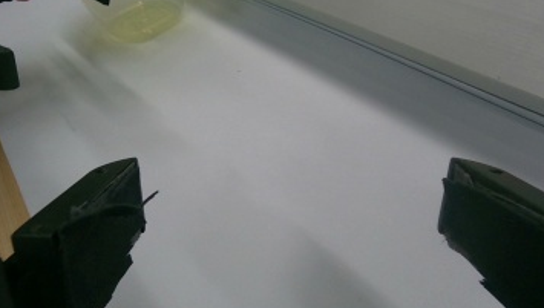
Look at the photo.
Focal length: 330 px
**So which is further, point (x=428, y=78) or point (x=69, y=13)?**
point (x=69, y=13)

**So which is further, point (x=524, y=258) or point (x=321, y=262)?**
point (x=321, y=262)

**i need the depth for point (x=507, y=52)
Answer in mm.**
204 mm

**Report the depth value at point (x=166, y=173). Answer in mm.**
194 mm

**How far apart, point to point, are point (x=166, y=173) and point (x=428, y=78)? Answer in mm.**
177 mm

